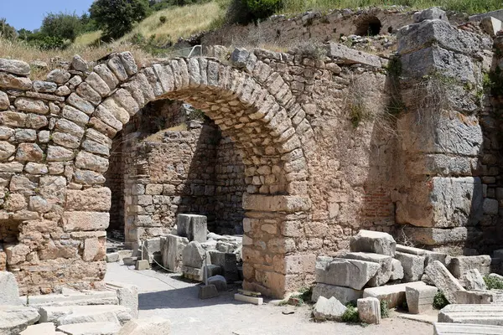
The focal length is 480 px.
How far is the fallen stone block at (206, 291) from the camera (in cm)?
836.7
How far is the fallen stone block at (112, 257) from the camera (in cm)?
1258.6
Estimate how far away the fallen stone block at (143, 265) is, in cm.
1139.1
